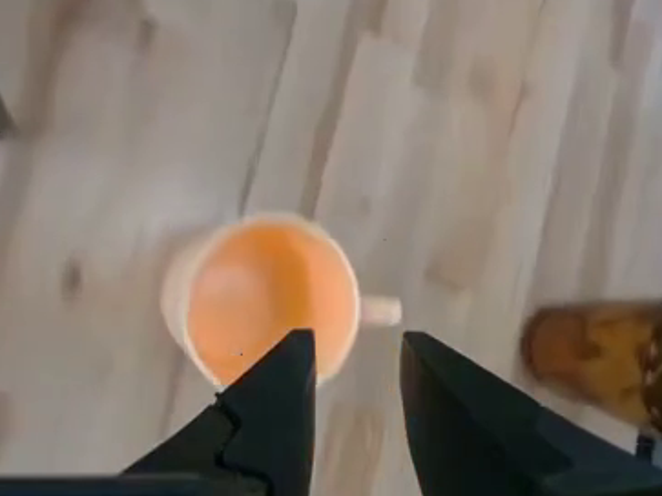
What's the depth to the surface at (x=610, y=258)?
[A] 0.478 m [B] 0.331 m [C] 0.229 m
A
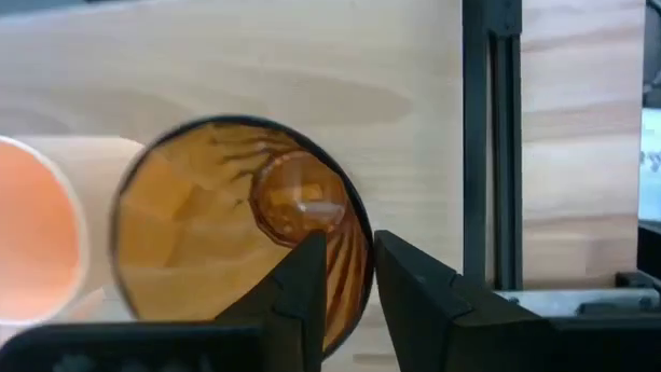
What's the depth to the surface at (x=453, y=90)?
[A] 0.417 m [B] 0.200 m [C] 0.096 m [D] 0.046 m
B
